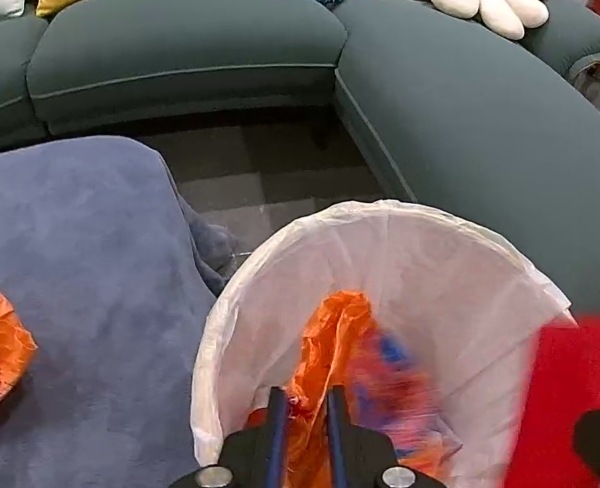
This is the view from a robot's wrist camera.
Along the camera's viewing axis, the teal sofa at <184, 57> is 76.4 centimetres out.
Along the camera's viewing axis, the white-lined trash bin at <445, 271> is 28.7 centimetres out.
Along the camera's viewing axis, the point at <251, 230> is 93.1 centimetres out.
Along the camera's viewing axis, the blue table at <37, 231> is 31.2 centimetres out.
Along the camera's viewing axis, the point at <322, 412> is 11.8 centimetres out.
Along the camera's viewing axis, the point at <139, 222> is 33.5 centimetres out.
